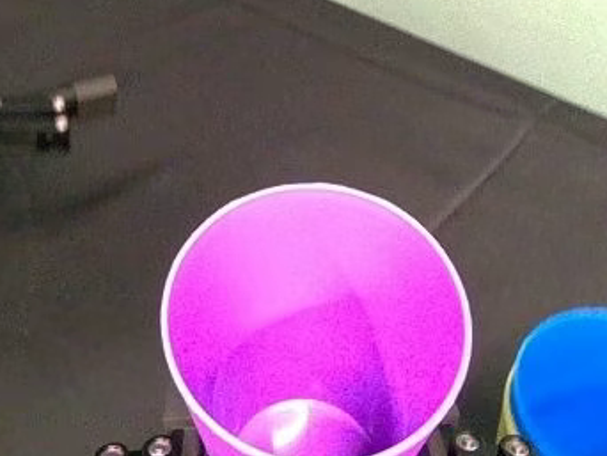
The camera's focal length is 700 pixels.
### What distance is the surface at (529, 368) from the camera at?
23.1 cm

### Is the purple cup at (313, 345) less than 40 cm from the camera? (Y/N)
Y

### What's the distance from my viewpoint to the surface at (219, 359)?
17.9 cm

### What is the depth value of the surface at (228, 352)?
18.2 cm

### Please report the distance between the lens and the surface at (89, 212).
38.5 cm

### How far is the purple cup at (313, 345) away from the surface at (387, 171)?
24.2 cm

